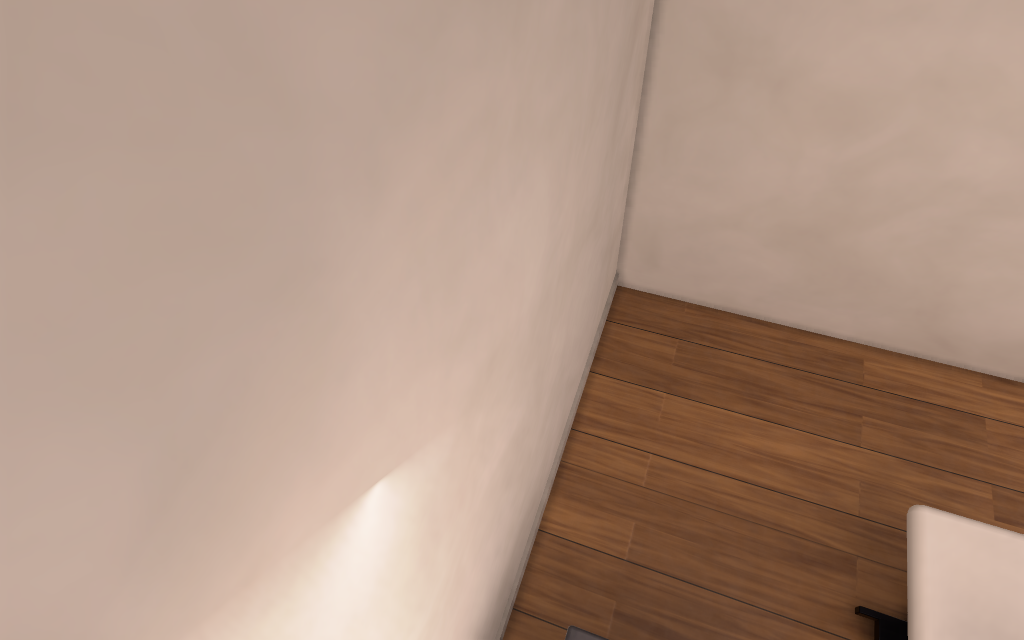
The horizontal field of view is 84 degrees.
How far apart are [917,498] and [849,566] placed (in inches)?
15.39

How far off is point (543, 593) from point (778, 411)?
1178 millimetres

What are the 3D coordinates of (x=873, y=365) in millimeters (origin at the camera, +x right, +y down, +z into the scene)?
(1522, 192, 2418)

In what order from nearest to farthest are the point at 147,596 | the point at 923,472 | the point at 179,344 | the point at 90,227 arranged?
1. the point at 90,227
2. the point at 179,344
3. the point at 147,596
4. the point at 923,472

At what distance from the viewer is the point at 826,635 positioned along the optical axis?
188.5 centimetres

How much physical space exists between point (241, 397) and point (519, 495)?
1.306 metres

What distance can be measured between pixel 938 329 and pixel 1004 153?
848 mm

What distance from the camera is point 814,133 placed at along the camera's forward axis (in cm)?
179.1

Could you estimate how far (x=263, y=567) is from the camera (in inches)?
17.33

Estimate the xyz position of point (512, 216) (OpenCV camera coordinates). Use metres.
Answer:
(0.001, -0.151, 0.837)

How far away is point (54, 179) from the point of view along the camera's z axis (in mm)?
226

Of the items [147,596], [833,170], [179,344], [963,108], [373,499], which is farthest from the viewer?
[833,170]

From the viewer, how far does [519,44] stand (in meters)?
0.683

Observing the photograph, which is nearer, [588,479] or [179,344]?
[179,344]

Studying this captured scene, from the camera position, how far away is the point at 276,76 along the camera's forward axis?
32.4cm

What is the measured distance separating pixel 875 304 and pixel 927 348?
1.118ft

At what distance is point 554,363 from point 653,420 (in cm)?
93.5

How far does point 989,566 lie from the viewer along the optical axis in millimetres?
1548

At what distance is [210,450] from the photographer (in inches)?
13.79

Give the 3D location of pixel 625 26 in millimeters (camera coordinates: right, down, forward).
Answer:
(259, -670, 1310)

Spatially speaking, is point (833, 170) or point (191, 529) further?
point (833, 170)

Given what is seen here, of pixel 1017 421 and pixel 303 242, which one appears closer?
pixel 303 242

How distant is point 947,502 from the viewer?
209.3cm
